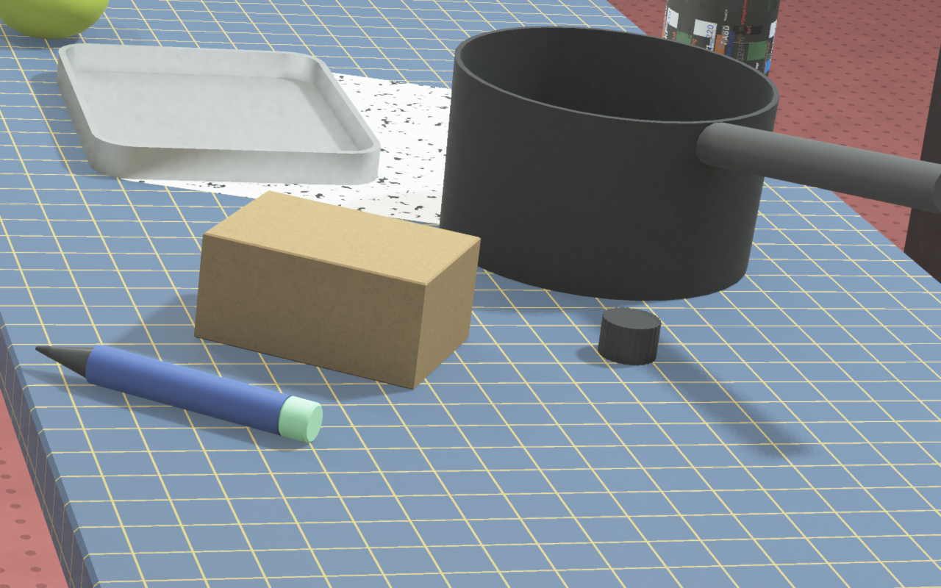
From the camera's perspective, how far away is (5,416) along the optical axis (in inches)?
115.10

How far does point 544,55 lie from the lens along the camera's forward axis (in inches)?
61.43

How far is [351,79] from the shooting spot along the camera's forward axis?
1756 mm

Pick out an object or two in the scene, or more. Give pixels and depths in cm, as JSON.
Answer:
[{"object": "pot", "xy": [628, 174], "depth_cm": 141.8}, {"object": "cap", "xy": [629, 336], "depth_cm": 135.7}]

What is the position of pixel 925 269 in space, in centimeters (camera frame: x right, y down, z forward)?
(34.4, -1.9, 216.4)

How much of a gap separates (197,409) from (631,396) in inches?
8.26

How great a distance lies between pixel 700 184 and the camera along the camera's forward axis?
143.3 centimetres

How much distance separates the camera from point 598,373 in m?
1.347

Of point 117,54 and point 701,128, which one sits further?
point 117,54

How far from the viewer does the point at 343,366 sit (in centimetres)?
130.9

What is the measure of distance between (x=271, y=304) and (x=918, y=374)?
0.322m

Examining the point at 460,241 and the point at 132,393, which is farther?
the point at 460,241

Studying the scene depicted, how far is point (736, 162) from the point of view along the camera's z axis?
1.399 m

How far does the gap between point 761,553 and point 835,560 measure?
0.031 m

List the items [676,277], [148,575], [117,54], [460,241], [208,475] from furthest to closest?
[117,54] > [676,277] > [460,241] > [208,475] > [148,575]

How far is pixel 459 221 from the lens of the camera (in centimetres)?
147.5

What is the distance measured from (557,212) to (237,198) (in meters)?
0.192

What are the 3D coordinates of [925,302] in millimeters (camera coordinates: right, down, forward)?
(237, 4, 1495)
